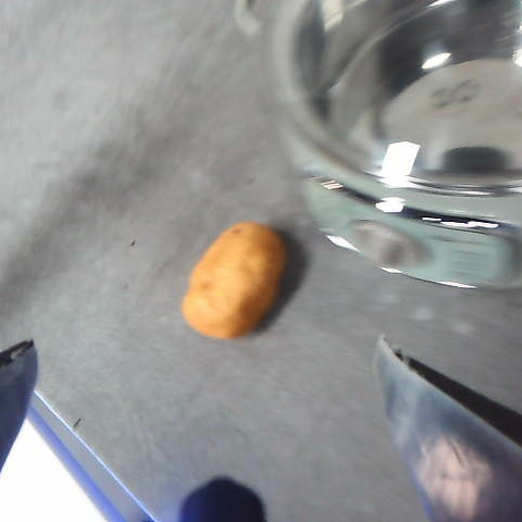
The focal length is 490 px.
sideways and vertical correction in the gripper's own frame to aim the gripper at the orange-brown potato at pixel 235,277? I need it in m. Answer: right by 0.014, then down by 0.062
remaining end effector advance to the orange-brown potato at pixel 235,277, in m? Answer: 0.196
